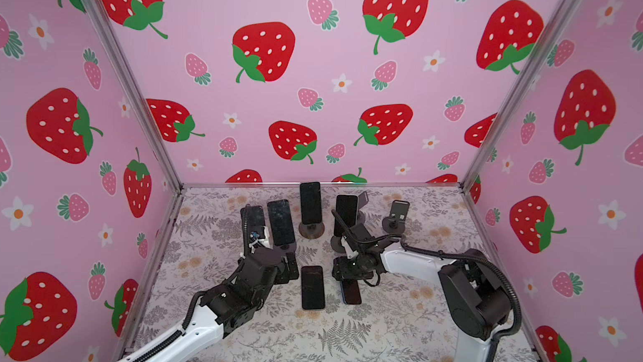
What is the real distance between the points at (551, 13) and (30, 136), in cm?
127.8
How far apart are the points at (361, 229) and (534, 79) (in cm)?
70.1
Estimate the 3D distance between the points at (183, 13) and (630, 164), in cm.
110.2
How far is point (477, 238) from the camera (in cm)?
108.2
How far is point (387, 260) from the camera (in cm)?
68.3
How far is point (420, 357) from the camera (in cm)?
82.5
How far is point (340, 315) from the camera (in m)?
0.901
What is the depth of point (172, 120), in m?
1.046
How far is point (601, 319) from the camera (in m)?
0.695
